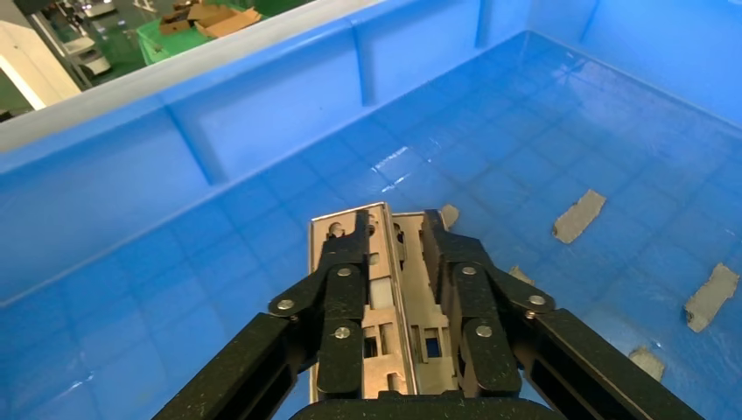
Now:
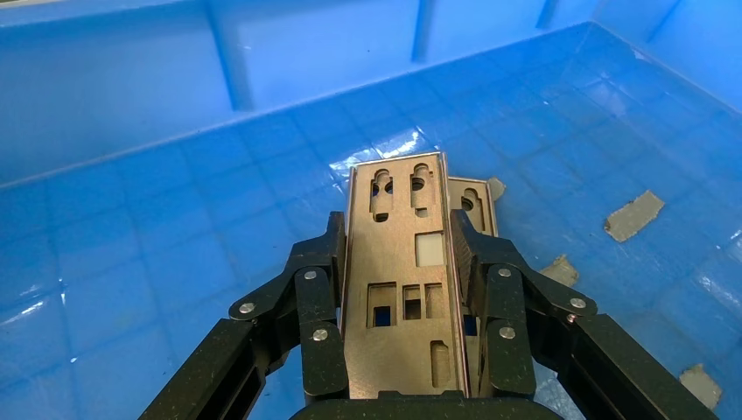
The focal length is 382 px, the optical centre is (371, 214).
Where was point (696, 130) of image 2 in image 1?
[632, 121]
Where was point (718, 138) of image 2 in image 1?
[652, 125]
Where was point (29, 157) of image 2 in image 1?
[41, 264]
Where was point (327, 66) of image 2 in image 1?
[286, 130]
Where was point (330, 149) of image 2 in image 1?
[300, 204]
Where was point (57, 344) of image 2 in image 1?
out of view
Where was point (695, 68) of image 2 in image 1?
[624, 61]
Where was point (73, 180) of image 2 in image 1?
[82, 276]
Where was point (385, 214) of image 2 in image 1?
hidden
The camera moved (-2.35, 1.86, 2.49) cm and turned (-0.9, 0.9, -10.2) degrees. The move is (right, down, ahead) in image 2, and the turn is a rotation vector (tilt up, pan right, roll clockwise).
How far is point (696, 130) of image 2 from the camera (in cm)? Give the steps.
Match in image 1: (632, 121)
Lens distortion: small
Corrected for the turn = (632, 121) rotated by (0.9, -0.9, 10.2) degrees = (637, 163)
Shift in x = 637 - 696 = -59 px
Pixels from centre = 637 - 371 = 266 px
Depth = (focal length * move right - pixels from centre * move ahead) / shift = (382 * (-2.35) - 266 * 2.49) / (-59) = (-897.7 - 662.34) / (-59) = -1560.04 / (-59) = 26.4 cm
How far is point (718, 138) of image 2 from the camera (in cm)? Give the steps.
Match in image 1: (652, 125)
Lens distortion: small
Corrected for the turn = (652, 125) rotated by (0.9, -0.9, 10.2) degrees = (655, 170)
Shift in x = 655 - 718 = -63 px
Pixels from centre = 655 - 371 = 284 px
Depth = (focal length * move right - pixels from centre * move ahead) / shift = (382 * (-2.35) - 284 * 2.49) / (-63) = (-897.7 - 707.16) / (-63) = -1604.86 / (-63) = 25.5 cm
